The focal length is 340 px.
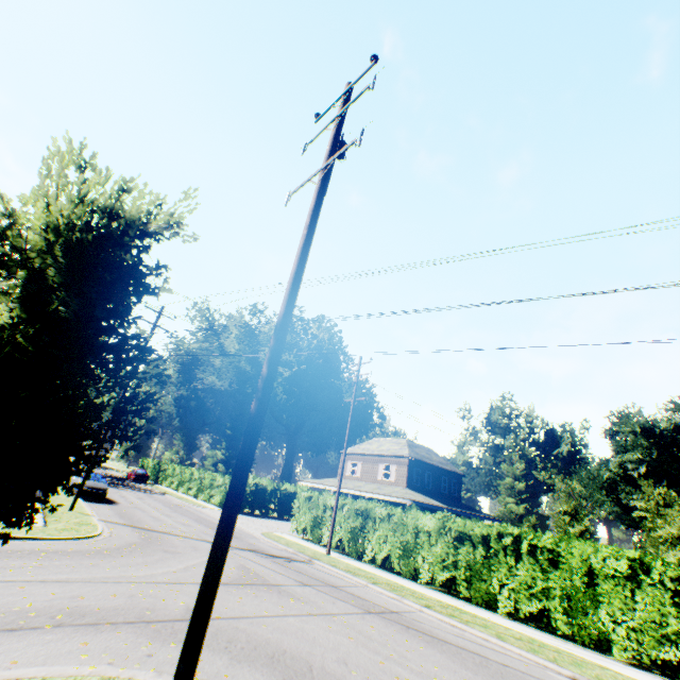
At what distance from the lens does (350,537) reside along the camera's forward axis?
20.1 metres

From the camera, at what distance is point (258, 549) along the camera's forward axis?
672 inches

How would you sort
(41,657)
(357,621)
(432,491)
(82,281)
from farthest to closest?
(432,491)
(357,621)
(41,657)
(82,281)

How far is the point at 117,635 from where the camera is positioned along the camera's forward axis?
21.2ft

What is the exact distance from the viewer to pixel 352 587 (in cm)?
1353

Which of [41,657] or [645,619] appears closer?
[41,657]

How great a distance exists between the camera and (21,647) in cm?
557

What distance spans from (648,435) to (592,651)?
49421mm

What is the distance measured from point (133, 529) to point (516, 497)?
71837 millimetres

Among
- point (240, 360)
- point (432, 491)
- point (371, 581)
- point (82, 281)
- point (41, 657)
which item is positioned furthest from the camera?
point (240, 360)

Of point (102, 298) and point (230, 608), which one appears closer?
point (102, 298)

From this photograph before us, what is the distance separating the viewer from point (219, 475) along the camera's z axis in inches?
1398

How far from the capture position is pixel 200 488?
120 ft

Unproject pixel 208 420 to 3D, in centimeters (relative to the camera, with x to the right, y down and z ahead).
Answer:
(-2998, 1833, 7769)

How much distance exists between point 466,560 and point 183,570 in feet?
37.8

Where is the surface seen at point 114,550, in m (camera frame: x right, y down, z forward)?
(-7.92, 7.40, 11.92)

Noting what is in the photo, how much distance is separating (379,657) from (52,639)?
6520mm

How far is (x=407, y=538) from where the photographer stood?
1767cm

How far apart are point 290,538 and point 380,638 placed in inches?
587

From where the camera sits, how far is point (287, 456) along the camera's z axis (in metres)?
69.8

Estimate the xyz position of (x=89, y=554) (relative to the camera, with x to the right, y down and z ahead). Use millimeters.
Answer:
(-8107, 6936, 11016)

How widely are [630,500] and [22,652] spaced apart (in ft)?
202

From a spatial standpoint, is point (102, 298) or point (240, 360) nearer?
point (102, 298)
